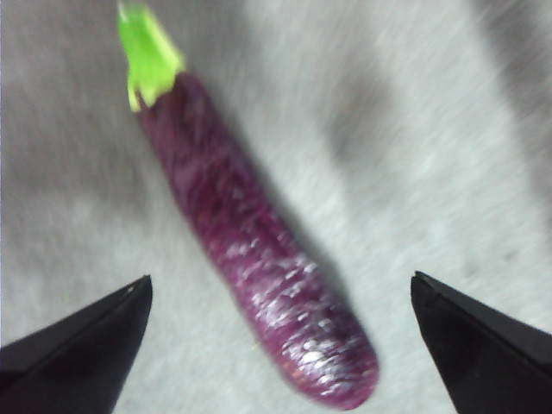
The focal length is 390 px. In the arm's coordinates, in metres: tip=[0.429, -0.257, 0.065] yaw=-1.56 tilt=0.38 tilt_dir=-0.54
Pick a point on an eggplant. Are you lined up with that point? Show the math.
Eggplant: at (258, 260)
Going straight down, the gripper lands at: (272, 275)
Error right in the picture ~ -0.005 m
Error up in the picture ~ 0.006 m
Picture right, in the arm's axes = (cos(yaw), sin(yaw)) = (cos(-1.56), sin(-1.56)) = (0.011, -1.000)
Picture up, in the arm's axes = (-sin(yaw), cos(yaw)) = (1.000, 0.011)
Move = error right * picture right + error up * picture up = -0.005 * (0.011, -1.000) + 0.006 * (1.000, 0.011) = (0.006, 0.005) m
New position = tip + move = (0.429, -0.257) + (0.006, 0.005) = (0.435, -0.252) m
Length of the move = sqrt(0.006**2 + 0.005**2) = 0.008 m
Lined up (within 0.02 m)? 0.008 < 0.02, so yes
